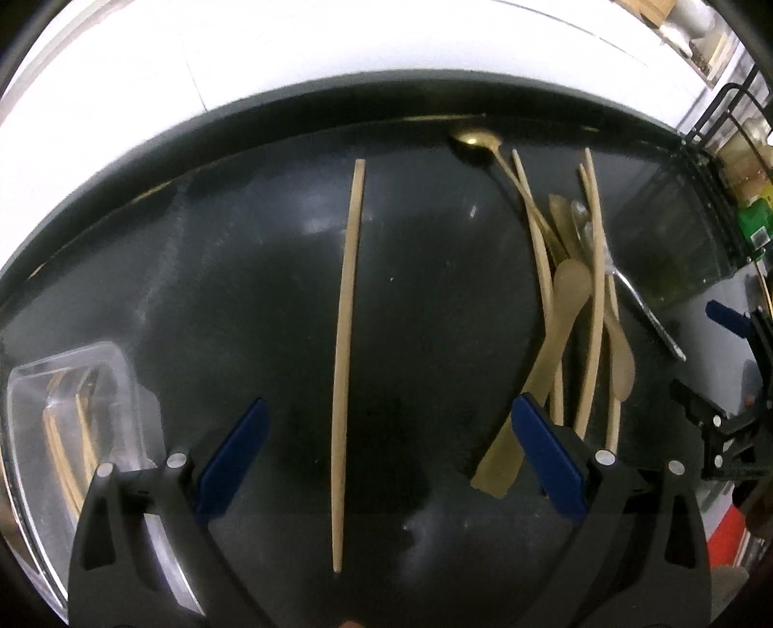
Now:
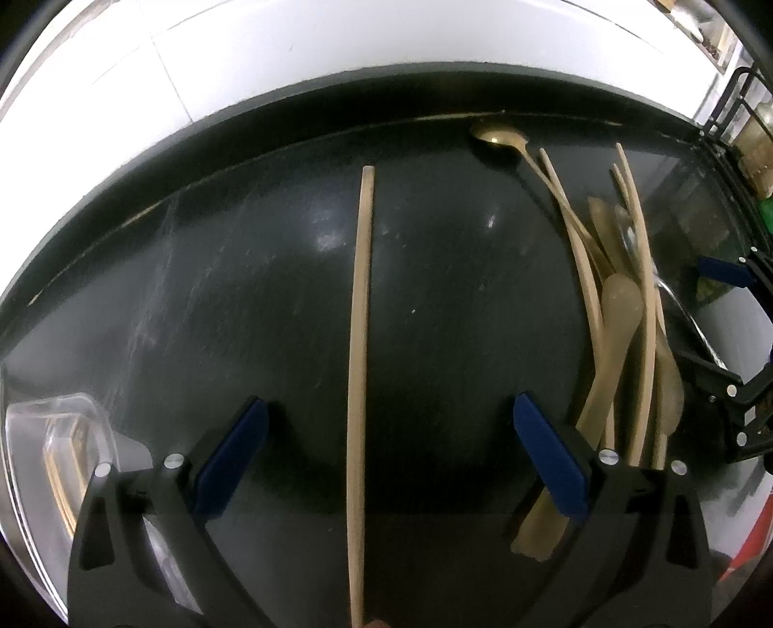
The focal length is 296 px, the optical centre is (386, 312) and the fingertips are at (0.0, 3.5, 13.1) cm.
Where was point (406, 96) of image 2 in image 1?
[396, 99]
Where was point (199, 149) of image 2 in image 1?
[211, 136]
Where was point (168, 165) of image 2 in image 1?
[182, 149]
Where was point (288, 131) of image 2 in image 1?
[291, 125]
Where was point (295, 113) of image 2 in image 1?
[298, 110]
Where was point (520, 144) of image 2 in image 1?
[493, 145]
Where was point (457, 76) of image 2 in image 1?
[443, 83]
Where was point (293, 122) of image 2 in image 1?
[295, 117]
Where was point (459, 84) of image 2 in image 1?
[444, 90]
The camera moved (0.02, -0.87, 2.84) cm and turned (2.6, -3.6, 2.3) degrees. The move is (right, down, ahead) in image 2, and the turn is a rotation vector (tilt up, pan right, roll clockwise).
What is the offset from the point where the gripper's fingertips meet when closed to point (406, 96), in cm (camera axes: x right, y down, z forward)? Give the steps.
Same point in image 1: (396, 99)
Lens distortion: too large to triangulate
Depth ~ 15.7 cm
Right of the camera ~ 1.3 cm
Down from the camera ~ -14.3 cm
Offset = (right, down, depth) - fingertips = (1.3, -14.3, 15.7) - (0.0, 3.5, 13.1) = (1.3, -17.8, 2.6) cm
Between the fingers? no
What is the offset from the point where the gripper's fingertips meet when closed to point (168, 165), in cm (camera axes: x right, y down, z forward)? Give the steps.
Same point in image 1: (182, 149)
Lens distortion: noticeable, but triangulation still works here
With the camera's turn undone = (182, 149) rotated by (-2.6, 3.6, -2.3) degrees = (207, 179)
Shift in x = 207 - 168 = 39 px
Pixels from centre = 207 - 386 = -179 px
Depth = (focal length * move right - pixels from centre * move ahead) / shift = (296 * 0.02 - (-179) * 2.84) / 39 = (5.92 - (-508.36)) / 39 = 514.28 / 39 = 13.2 cm
Right of the camera ~ -13.8 cm
Down from the camera ~ -9.3 cm
Offset = (right, down, depth) - fingertips = (-13.8, -9.3, 13.2) - (0.0, 3.5, 13.1) = (-13.8, -12.8, 0.1) cm
Between the fingers? no
